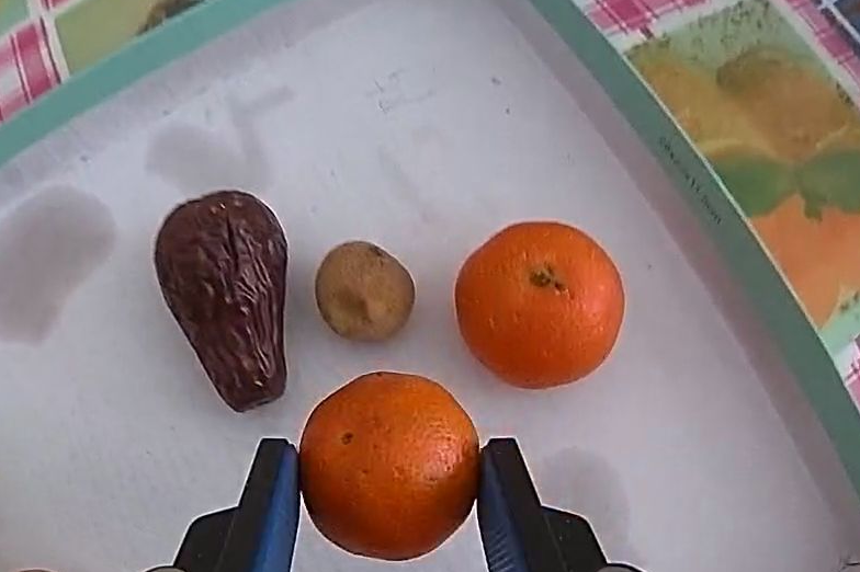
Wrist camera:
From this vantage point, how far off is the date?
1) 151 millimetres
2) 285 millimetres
1)
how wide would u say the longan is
23 millimetres.
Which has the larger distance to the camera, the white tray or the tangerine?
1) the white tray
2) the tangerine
1)
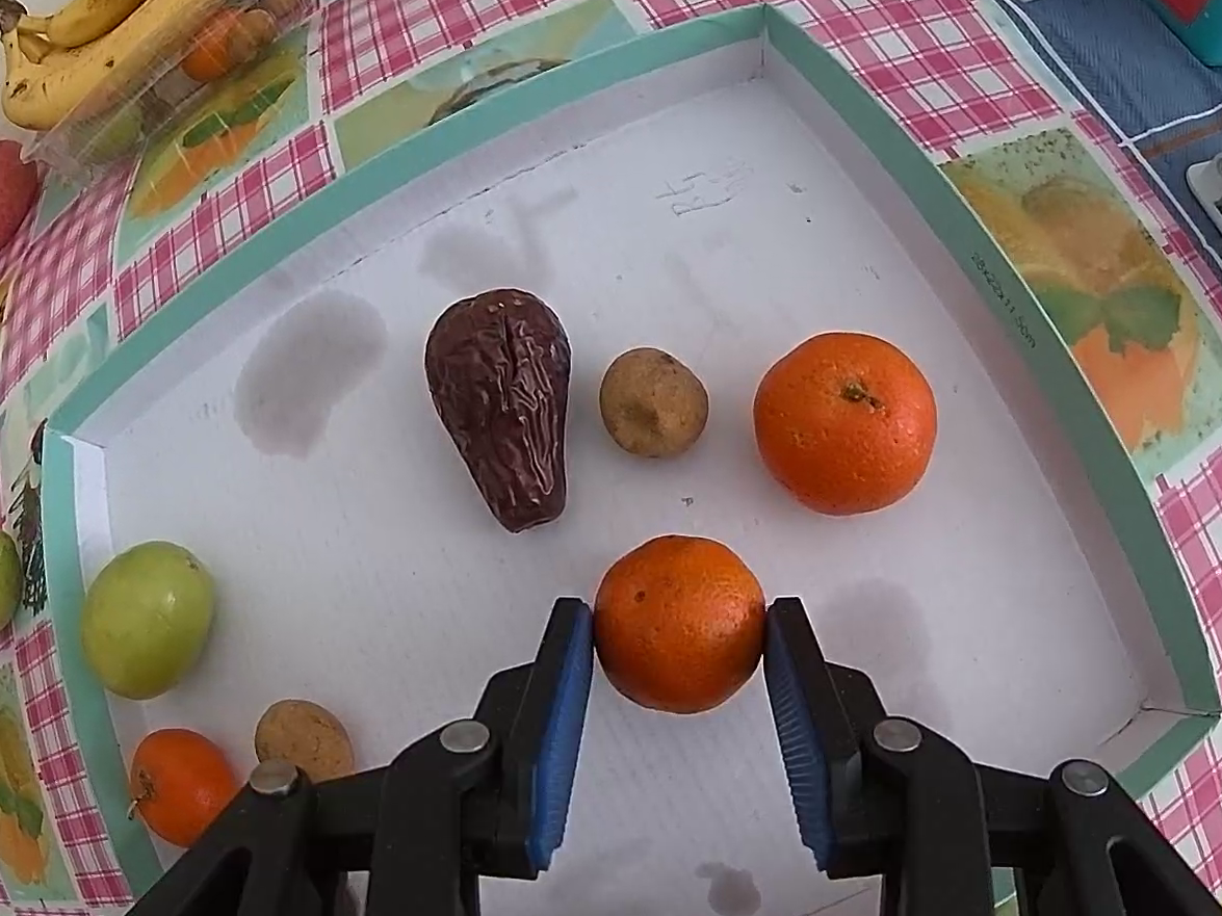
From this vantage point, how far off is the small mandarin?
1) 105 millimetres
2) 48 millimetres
1)
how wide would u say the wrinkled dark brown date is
28 millimetres.
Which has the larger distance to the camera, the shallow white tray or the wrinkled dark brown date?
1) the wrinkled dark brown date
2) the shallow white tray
2)
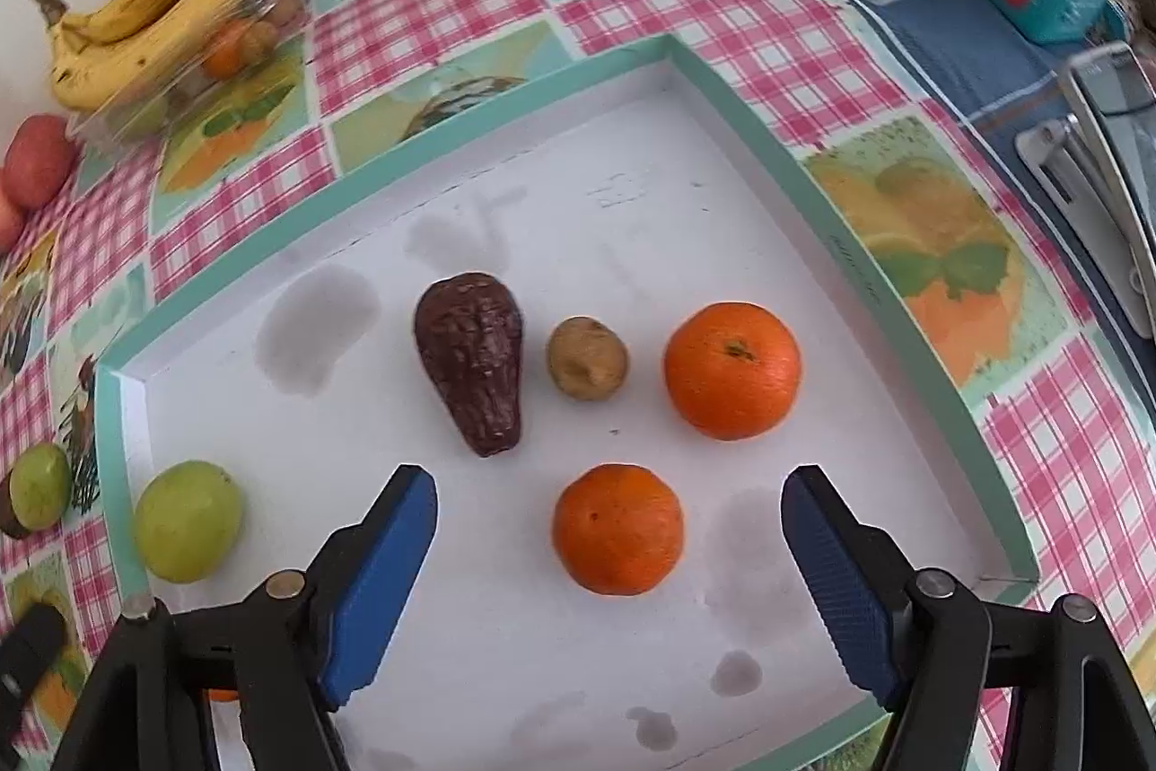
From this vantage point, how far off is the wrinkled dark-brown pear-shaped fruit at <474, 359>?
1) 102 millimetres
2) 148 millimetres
2)
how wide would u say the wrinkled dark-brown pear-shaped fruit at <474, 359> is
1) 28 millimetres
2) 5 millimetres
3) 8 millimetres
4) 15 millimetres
1)
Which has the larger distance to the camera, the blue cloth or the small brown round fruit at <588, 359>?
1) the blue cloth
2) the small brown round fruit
1)
